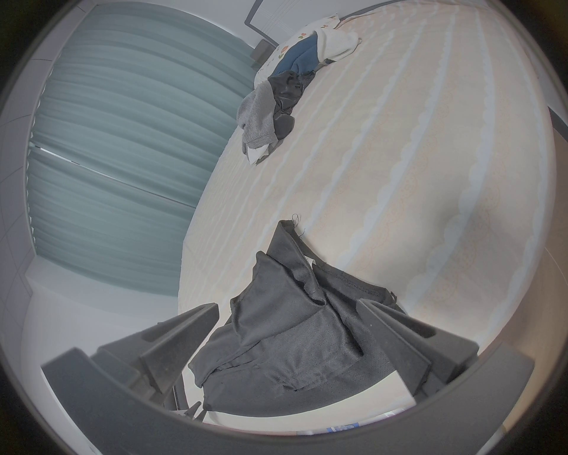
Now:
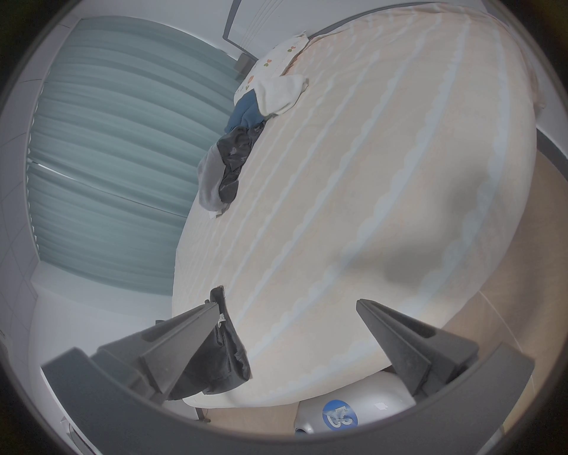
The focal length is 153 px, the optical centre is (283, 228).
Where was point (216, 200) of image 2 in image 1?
[270, 129]
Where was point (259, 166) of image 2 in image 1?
[327, 91]
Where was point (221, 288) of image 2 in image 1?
[293, 220]
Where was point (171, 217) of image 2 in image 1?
[179, 208]
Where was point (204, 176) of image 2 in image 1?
[255, 104]
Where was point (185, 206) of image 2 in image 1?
[195, 196]
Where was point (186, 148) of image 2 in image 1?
[199, 132]
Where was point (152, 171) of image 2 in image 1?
[161, 156]
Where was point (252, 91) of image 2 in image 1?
[312, 35]
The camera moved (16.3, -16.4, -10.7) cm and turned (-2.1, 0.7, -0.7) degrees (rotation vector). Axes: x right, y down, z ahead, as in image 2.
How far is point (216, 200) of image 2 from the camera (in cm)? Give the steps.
Same point in image 1: (270, 129)
Lens distortion: too large to triangulate
Depth ≈ 41.9 cm
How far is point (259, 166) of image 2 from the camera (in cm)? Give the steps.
Same point in image 1: (327, 91)
Lens distortion: too large to triangulate
Depth ≈ 36.8 cm
